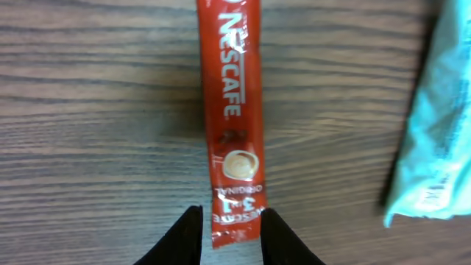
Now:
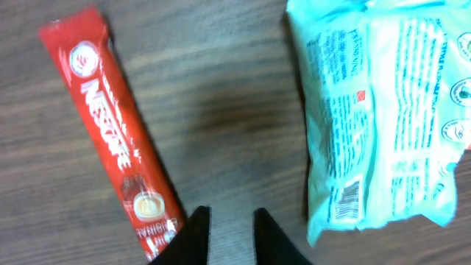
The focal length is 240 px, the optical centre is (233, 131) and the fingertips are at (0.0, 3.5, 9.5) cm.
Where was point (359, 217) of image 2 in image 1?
[441, 205]
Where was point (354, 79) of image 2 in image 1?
out of view
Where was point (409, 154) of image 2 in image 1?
out of view
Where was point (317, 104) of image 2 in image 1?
[449, 86]
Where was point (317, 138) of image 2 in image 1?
[428, 120]
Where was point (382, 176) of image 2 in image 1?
out of view
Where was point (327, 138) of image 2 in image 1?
[446, 121]
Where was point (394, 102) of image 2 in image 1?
out of view
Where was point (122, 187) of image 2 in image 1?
[219, 139]
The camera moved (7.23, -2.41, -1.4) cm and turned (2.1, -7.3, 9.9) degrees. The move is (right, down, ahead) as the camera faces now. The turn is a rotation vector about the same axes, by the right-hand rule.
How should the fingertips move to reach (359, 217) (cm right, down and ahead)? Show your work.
Match in image 1: (441, 205)
Lens distortion: small
Corrected for the turn = (441, 205) rotated by (-2.1, 7.3, -9.9) degrees = (517, 180)
Disparity in x = 517 - 359 = 158 px
Pixels from centre = 517 - 233 = 284 px
Depth = (focal length * move right - pixels from centre * move ahead) / disparity = (240 * 7.23 - 284 * (-1.4)) / 158 = (1735.2 - (-397.6)) / 158 = 2132.8 / 158 = 13.5 cm
Right of the camera = (x - centre x) * depth / focal length = (359 - 233) * 13.5 / 240 = 7.1 cm
Down from the camera = (y - centre y) * depth / focal length = (217 - 131) * 13.5 / 240 = 4.8 cm
From the fingertips = (right, down, depth) - fingertips = (7.1, 4.8, 13.5) - (0.0, 3.5, 9.5) = (7.1, 1.3, 4.0) cm
Between the fingers? no
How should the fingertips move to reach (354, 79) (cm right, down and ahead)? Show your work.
Match in image 1: out of view, so can't triangulate
Estimated depth: about 10.6 cm
Right of the camera = (x - centre x) * depth / focal length = (354 - 233) * 10.6 / 240 = 5.3 cm
Down from the camera = (y - centre y) * depth / focal length = (79 - 131) * 10.6 / 240 = -2.3 cm
From the fingertips = (right, down, depth) - fingertips = (5.3, -2.3, 10.6) - (0.0, 3.5, 9.5) = (5.3, -5.8, 1.1) cm
Between the fingers? no
